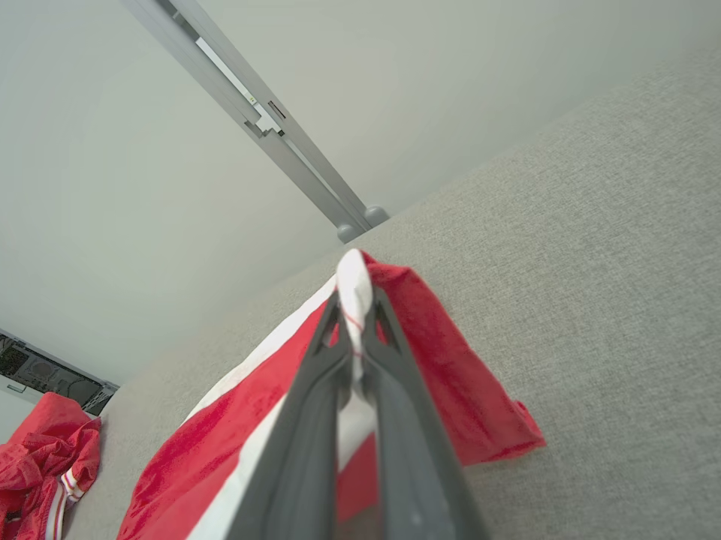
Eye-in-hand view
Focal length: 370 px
In this image, the depth of pixel (523, 258) is roughly 0.262 metres.
The image puts pixel (689, 249) at a depth of 0.201 metres.
A string stretched from pixel (662, 163) to pixel (629, 299) would measure 0.110 metres.
Pixel (662, 163) is at a depth of 0.246 metres.
Pixel (636, 205) appears at a camera distance of 0.237 metres.
